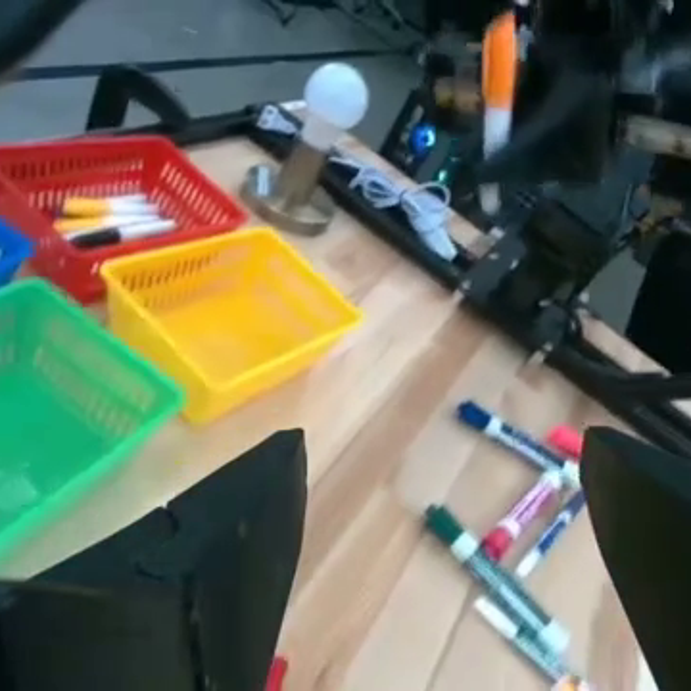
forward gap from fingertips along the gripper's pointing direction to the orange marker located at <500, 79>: 9.5 inches
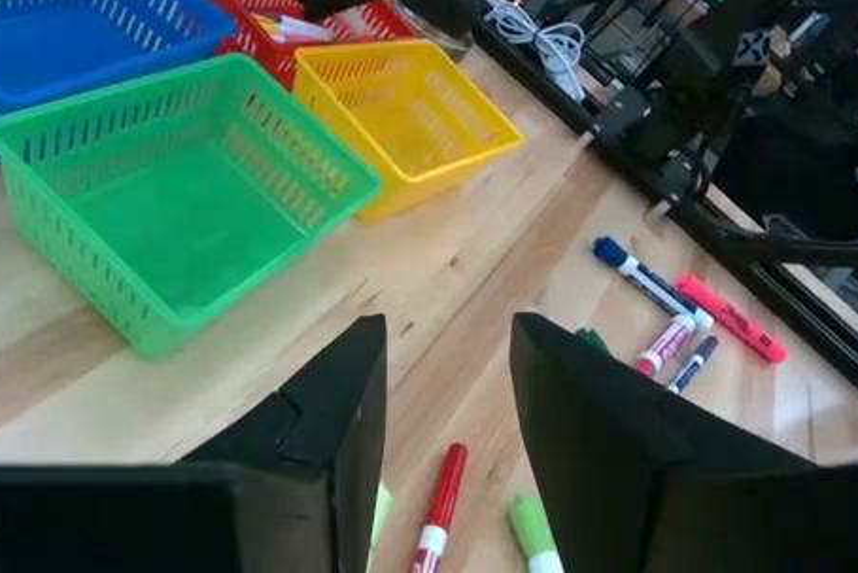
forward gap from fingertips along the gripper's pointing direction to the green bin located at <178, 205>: 8.5 inches
